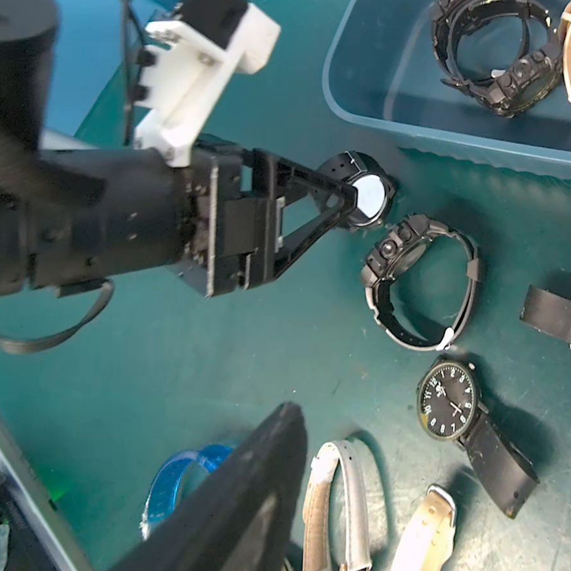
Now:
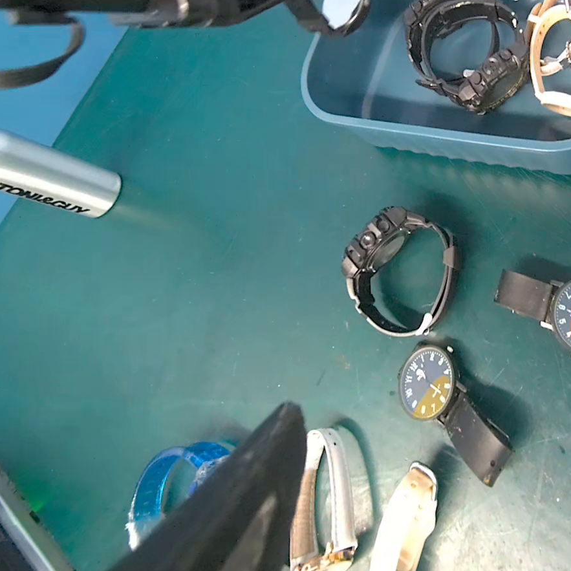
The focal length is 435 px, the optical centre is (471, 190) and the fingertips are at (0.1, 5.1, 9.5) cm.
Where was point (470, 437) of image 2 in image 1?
[492, 464]
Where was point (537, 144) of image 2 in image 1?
[570, 155]
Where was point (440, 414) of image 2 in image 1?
[460, 435]
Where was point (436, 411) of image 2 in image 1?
[456, 432]
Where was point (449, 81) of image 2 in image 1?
[477, 82]
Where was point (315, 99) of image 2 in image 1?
[336, 97]
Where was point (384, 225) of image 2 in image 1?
[406, 233]
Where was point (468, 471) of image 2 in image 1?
[488, 496]
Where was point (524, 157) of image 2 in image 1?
[556, 167]
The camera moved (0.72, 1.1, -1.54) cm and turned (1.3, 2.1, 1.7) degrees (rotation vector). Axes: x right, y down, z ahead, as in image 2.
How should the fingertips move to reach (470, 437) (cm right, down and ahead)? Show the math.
Match in image 1: (492, 464)
Lens distortion: small
Corrected for the turn = (492, 464) rotated by (-1.3, -2.1, -1.7) degrees = (485, 477)
Disparity in y = 477 - 437 = 40 px
Pixels from centre = 477 - 190 = 287 px
Depth = (focal length * move down - pixels from centre * move ahead) / disparity = (435 * 1.1 - 287 * (-1.54)) / 40 = (478.5 - (-441.98)) / 40 = 920.48 / 40 = 23.0 cm
Right of the camera ≈ -0.1 cm
Down from the camera ≈ 12.2 cm
From the fingertips = (right, down, depth) - fingertips = (-0.1, 12.2, 23.0) - (0.1, 5.1, 9.5) = (-0.2, 7.1, 13.5) cm
Would closing now pinch that exact spot? no
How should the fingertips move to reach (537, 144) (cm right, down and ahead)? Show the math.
Match in image 1: (570, 155)
Lens distortion: small
Corrected for the turn = (570, 155) rotated by (-1.3, -2.1, -1.7) degrees = (552, 162)
Disparity in y = 162 - 144 = 18 px
Pixels from centre = 162 - 190 = -28 px
Depth = (focal length * move down - pixels from centre * move ahead) / disparity = (435 * 1.1 - (-28) * (-1.54)) / 18 = (478.5 - 43.12) / 18 = 435.38 / 18 = 24.2 cm
Right of the camera ≈ 3.6 cm
Down from the camera ≈ -2.4 cm
From the fingertips = (right, down, depth) - fingertips = (3.6, -2.4, 24.2) - (0.1, 5.1, 9.5) = (3.5, -7.5, 14.7) cm
Would closing now pinch that exact spot? no
